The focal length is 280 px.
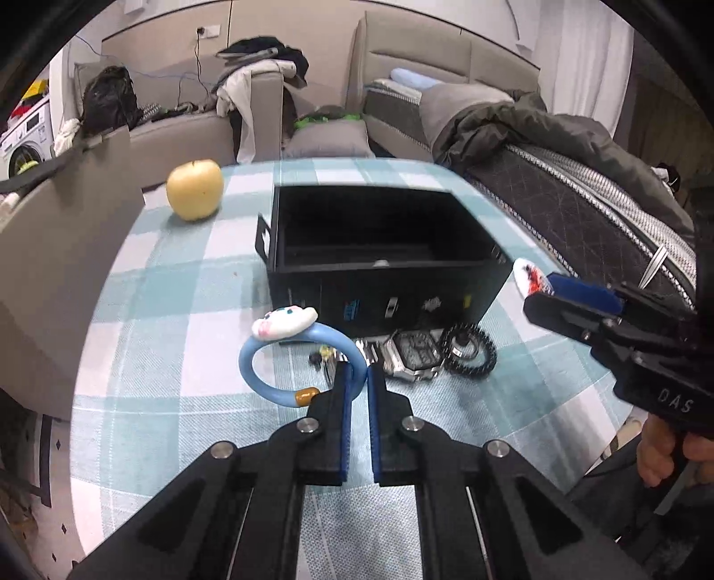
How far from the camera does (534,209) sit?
60.3 centimetres

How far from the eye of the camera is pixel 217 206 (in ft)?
1.047

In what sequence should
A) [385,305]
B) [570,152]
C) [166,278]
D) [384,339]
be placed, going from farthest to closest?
1. [570,152]
2. [166,278]
3. [384,339]
4. [385,305]

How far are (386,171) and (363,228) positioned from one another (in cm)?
25.8

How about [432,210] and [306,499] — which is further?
[432,210]

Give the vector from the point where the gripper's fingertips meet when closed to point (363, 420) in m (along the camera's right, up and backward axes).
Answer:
(0.005, -0.041, -0.038)

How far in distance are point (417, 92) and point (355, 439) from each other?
1499 mm

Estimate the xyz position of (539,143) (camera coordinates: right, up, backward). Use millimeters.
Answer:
(493, 432, -524)

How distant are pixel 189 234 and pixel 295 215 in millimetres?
150

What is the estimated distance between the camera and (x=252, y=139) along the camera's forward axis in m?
1.011

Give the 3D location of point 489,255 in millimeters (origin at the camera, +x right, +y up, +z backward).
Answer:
(110, 40, -205)

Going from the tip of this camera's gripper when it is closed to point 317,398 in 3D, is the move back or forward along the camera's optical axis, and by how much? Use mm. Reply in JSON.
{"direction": "back", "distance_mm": 34}

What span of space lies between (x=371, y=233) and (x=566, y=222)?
0.571m

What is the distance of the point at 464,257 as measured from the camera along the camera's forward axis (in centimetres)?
23.6

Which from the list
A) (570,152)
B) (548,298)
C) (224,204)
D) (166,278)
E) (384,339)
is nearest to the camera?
(548,298)

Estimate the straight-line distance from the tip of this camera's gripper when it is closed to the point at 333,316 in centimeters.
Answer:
5.2

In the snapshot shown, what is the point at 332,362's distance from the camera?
181 millimetres

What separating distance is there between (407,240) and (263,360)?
0.197 m

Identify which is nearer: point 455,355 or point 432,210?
point 455,355

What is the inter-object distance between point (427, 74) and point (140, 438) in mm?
2211

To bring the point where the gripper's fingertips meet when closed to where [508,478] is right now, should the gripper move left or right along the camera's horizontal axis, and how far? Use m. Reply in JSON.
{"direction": "right", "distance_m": 0.039}

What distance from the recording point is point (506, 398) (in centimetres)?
18.5

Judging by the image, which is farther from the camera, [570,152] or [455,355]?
[570,152]

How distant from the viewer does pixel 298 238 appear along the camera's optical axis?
0.815ft

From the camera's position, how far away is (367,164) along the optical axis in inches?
18.59

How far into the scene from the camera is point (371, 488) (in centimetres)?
13.6

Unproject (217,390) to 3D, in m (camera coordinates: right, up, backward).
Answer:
(-0.095, -0.059, -0.165)
